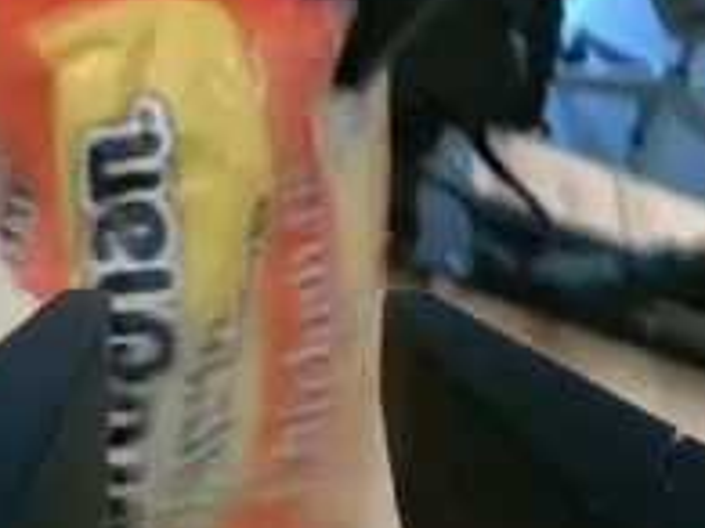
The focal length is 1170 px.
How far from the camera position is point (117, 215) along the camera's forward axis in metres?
0.157

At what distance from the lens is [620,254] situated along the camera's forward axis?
2.298 ft

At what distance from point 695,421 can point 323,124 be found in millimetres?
534

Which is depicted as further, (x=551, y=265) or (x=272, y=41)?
(x=551, y=265)

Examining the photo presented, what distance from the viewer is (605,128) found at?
2.767 m

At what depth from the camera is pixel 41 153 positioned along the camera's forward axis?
0.154m

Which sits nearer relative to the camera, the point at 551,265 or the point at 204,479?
the point at 204,479

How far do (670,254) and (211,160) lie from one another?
55.8cm

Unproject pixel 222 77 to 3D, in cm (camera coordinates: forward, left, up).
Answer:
(16.2, 1.8, 2.6)

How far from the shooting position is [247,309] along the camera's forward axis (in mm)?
177

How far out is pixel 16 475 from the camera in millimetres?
69

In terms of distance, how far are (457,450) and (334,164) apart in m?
0.105

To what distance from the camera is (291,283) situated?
0.184 metres

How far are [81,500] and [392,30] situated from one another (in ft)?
0.405

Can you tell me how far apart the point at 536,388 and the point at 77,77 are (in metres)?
0.086

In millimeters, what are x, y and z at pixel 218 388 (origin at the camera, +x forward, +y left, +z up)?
(176, 20, -18)

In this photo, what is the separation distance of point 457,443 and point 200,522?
0.100 m

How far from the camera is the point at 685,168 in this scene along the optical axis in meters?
2.754

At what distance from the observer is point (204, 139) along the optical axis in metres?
0.161

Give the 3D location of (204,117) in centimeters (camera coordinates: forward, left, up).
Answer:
(16.1, 2.1, 2.0)
